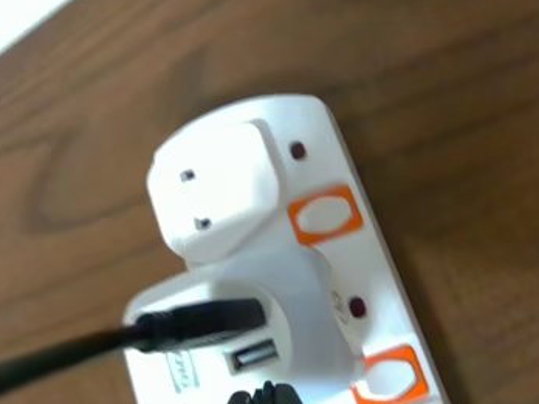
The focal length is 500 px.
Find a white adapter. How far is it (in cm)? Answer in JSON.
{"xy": [265, 217], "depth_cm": 16.8}
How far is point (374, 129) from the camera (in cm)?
18.3
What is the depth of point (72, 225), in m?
0.237
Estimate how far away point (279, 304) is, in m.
0.131
